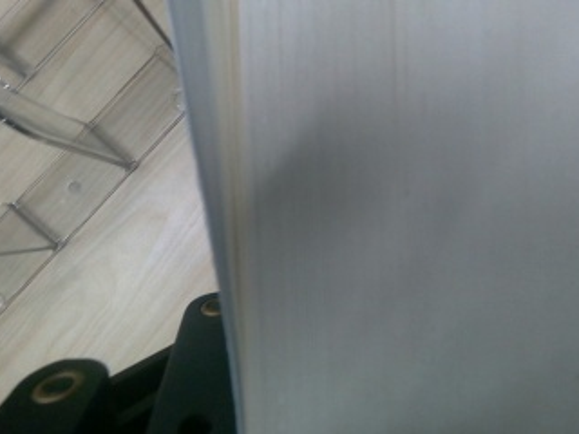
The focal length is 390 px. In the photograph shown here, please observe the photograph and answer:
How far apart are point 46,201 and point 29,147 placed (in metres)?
0.04

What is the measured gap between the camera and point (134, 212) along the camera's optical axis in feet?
0.98

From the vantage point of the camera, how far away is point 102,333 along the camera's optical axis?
301 millimetres

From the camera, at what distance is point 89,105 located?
0.30 m

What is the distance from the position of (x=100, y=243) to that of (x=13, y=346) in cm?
9.9

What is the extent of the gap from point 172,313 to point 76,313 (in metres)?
0.07

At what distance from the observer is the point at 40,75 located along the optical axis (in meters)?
0.30

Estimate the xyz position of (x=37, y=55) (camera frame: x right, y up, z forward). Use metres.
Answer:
(-0.185, 0.119, 0.300)

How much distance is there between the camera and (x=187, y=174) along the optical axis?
29.9cm

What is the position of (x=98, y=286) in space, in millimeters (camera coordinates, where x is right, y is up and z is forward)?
(-141, -52, 301)

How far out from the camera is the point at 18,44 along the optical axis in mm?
300

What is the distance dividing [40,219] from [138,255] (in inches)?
2.99

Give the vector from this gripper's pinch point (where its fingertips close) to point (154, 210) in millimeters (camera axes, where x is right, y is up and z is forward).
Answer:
(-117, 12, 187)

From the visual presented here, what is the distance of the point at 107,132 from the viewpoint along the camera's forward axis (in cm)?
30.0

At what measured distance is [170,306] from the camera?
0.30 meters

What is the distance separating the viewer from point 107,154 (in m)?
0.30

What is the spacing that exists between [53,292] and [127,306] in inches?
2.18

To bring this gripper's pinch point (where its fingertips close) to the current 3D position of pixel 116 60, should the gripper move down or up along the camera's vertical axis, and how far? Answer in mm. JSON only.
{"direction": "up", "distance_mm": 124}

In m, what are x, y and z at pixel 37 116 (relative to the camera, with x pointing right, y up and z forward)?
(-0.185, 0.074, 0.299)

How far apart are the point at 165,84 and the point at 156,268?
5.43 inches

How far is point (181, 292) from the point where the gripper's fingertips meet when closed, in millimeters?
216
